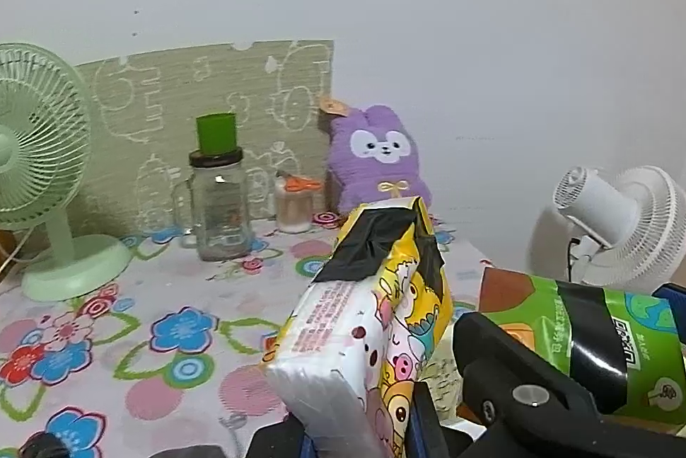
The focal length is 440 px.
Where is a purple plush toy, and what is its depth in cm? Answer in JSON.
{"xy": [372, 158], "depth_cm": 59.7}
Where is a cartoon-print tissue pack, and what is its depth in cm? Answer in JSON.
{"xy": [356, 340], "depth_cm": 8.6}
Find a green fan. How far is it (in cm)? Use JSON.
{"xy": [10, 129], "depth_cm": 32.0}
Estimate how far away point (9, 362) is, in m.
0.350
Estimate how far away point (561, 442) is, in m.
0.060
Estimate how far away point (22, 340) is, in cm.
38.7
